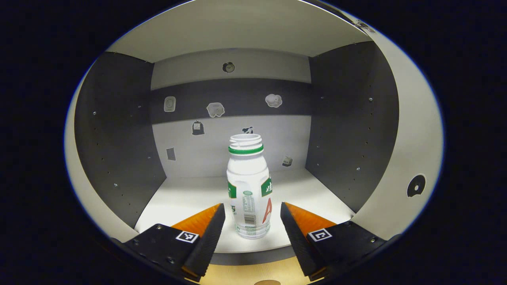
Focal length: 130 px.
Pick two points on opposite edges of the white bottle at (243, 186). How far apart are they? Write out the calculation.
Physical span ≈ 5.2 cm
Endpoints: (227, 188), (272, 184)
Span in pixels = √((272 - 227)² + (188 - 184)²) = 45 px
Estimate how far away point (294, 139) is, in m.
0.38
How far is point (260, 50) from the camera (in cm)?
26.9
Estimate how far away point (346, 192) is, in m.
0.22
